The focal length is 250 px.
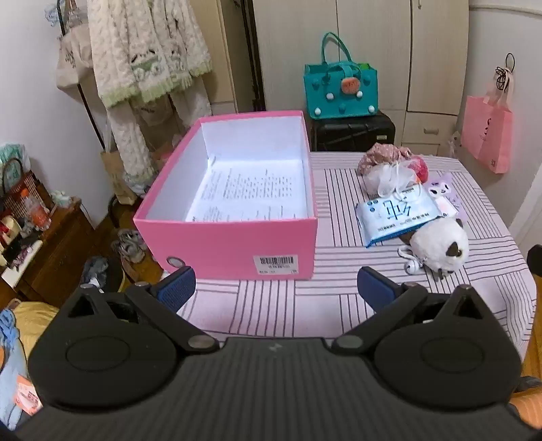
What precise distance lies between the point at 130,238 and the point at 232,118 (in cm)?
107.1

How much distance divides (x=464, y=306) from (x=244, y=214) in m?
0.350

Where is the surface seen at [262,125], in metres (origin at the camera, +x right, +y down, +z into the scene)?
(-0.021, -0.156, 0.453)

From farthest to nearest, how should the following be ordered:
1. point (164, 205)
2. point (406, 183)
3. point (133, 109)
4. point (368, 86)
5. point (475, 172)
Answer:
1. point (475, 172)
2. point (368, 86)
3. point (133, 109)
4. point (406, 183)
5. point (164, 205)

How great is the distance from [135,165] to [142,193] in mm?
357

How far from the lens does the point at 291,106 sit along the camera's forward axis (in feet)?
3.582

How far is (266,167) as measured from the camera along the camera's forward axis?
488 mm

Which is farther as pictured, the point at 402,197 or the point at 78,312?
the point at 402,197

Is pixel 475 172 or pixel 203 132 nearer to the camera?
pixel 203 132

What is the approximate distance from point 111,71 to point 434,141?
4.924 feet

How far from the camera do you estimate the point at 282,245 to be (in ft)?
0.840

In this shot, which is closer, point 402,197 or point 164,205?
point 164,205

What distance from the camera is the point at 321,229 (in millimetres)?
367

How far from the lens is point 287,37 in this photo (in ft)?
2.866

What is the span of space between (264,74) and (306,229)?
96.5 centimetres

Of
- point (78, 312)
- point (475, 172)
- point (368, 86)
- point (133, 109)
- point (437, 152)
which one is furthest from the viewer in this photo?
point (437, 152)

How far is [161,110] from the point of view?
1.189 metres

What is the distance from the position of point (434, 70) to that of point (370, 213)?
3.468ft

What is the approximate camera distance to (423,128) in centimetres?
110.3

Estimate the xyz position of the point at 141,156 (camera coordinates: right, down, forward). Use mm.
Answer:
(-500, -202, 856)

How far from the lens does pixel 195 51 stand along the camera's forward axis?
0.888m

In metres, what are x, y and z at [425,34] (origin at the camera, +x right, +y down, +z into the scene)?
(0.686, -0.787, 0.774)

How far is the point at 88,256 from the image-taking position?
816mm
